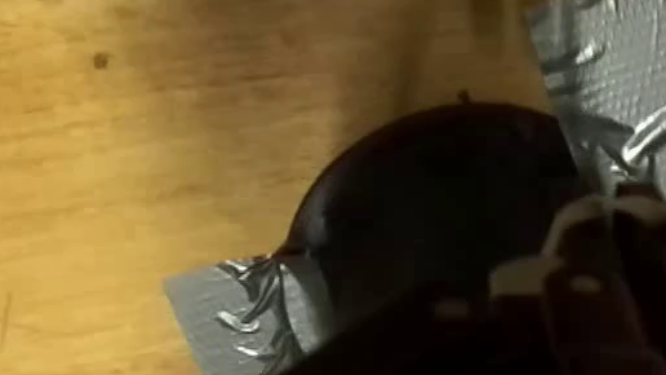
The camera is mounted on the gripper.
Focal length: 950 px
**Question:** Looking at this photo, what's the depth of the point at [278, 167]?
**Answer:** Approximately 25.7cm.

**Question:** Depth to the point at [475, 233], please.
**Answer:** Approximately 24.7cm.

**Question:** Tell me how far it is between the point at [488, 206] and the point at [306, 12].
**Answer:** Approximately 6.9cm.

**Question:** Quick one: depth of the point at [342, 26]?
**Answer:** Approximately 23.7cm.

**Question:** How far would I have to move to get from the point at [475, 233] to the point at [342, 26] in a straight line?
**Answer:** Approximately 6.4cm.

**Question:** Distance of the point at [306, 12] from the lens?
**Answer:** Approximately 23.5cm.

